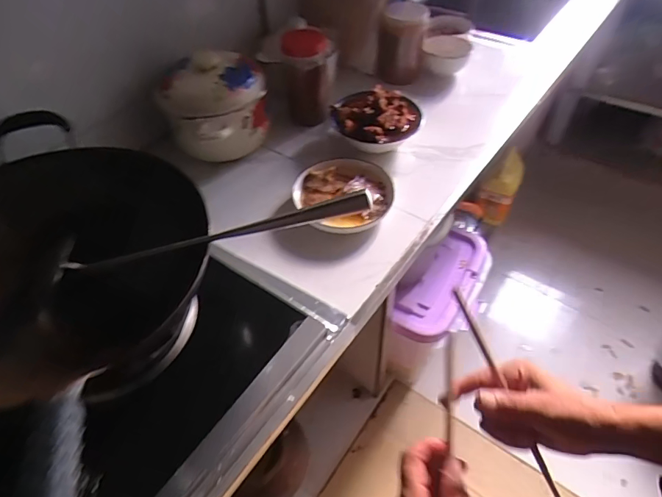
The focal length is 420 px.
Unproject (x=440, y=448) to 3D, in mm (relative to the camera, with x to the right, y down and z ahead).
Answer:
(98, 179, 379)

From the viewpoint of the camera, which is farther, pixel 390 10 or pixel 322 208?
pixel 390 10

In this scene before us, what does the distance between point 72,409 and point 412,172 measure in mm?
683

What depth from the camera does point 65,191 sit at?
55.8cm

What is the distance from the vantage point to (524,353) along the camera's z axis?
5.001 ft

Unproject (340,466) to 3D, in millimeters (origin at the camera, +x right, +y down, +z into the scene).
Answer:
(29, 631, 1225)

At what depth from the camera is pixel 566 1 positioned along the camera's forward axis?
144.2 centimetres

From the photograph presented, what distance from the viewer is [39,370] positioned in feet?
1.591

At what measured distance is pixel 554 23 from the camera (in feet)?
4.409

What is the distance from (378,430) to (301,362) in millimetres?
842

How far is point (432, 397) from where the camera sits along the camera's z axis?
1337mm

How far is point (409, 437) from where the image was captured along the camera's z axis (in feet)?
4.181

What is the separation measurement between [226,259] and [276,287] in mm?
93

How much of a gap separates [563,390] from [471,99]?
798mm

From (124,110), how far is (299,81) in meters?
0.356

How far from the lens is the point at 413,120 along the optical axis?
2.791 ft

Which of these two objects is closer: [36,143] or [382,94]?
[36,143]

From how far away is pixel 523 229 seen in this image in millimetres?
1885

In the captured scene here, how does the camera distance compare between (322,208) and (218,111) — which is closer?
(322,208)

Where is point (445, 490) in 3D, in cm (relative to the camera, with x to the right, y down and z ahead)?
(9.5, 20.1, 35.1)

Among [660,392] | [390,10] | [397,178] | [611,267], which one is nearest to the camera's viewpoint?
[397,178]

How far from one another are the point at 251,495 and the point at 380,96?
0.902m

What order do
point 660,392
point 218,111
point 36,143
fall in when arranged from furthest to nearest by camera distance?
point 660,392 > point 218,111 > point 36,143
